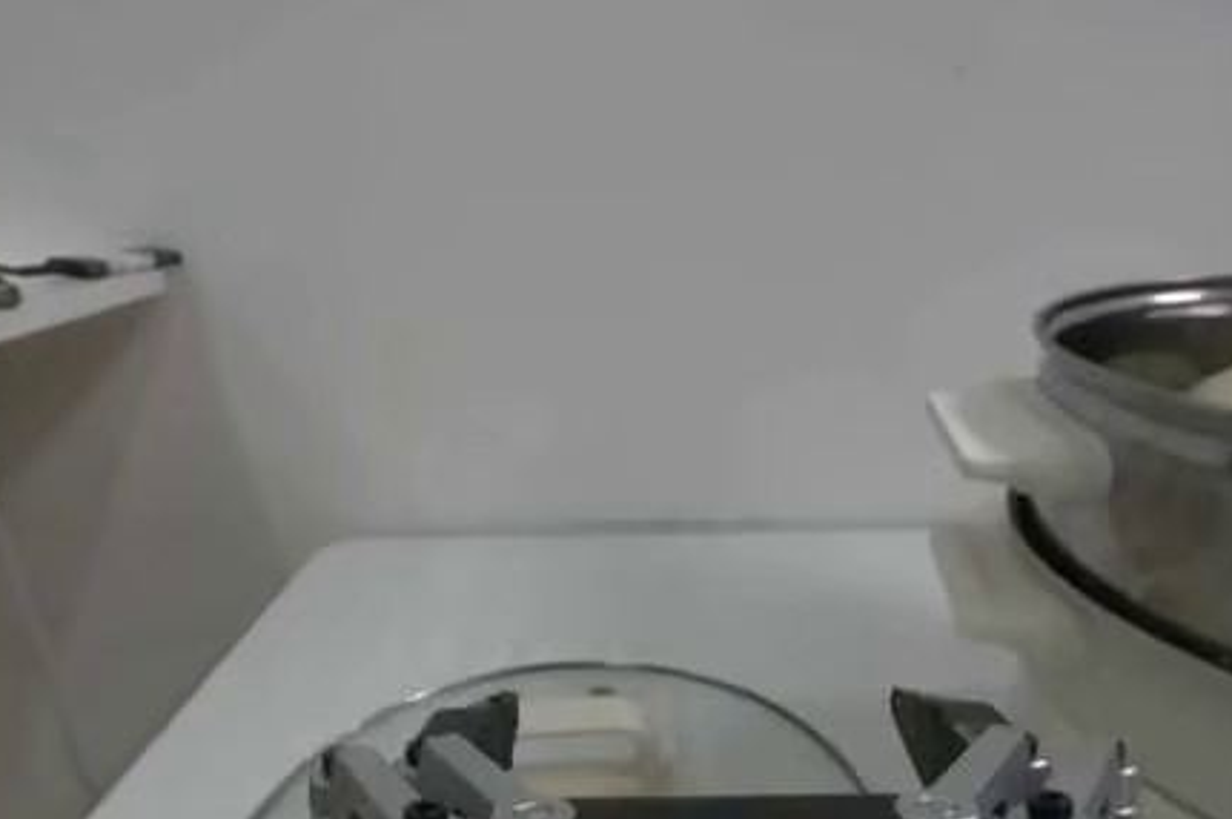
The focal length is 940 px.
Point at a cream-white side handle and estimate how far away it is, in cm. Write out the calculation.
Location: (1015, 439)
Endpoints: (944, 439), (1101, 439)
Size in pixels = 1101 - 944 = 157 px
Physical size ~ 4.9 cm
Distance = focal length * physical size / size in pixels = 940 * 4.9 / 157 = 29.3 cm
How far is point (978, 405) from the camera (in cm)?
33.9
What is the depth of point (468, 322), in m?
0.674
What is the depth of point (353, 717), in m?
0.499
